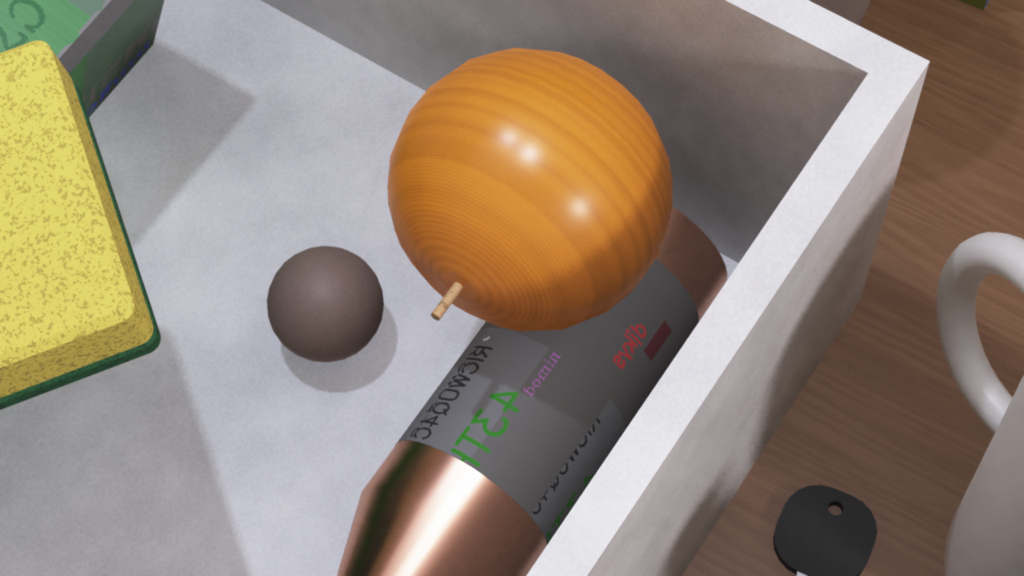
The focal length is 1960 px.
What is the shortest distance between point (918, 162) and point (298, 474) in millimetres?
201

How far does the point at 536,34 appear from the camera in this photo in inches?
20.39

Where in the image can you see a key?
[824,534]

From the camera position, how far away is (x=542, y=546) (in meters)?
0.49

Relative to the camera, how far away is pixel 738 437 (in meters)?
0.48

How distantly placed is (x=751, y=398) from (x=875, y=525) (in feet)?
0.24

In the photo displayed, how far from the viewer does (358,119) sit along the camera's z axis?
0.58 meters

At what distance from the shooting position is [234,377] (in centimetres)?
54.2

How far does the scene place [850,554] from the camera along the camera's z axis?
514 millimetres

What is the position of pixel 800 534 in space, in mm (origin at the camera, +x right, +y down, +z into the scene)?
(76, 65, 517)

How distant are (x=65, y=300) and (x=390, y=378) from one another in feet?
0.44

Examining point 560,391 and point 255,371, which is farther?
point 255,371

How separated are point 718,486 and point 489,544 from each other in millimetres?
61

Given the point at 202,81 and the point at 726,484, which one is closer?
the point at 726,484

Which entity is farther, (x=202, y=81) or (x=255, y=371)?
(x=202, y=81)

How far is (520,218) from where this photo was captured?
1.453ft

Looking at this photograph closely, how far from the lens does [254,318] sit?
0.55m

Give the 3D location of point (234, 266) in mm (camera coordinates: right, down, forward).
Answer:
(-79, -6, 558)
